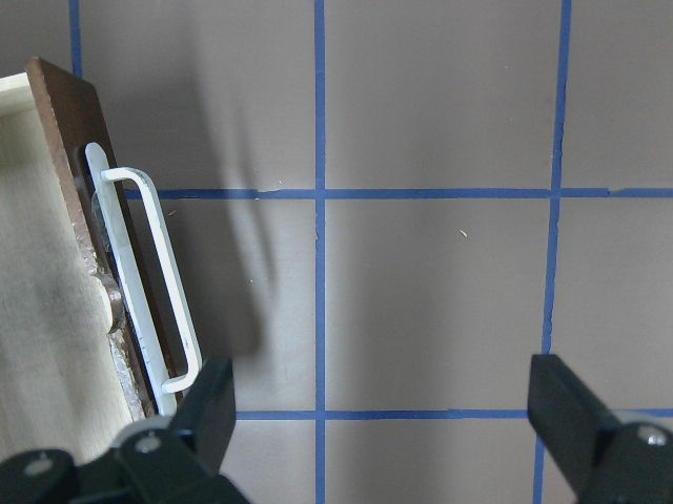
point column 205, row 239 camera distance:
49.9 cm
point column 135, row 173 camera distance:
34.8 cm
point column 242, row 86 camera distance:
47.8 cm
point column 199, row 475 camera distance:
9.0 cm
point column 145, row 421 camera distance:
23.8 cm
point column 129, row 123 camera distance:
48.3 cm
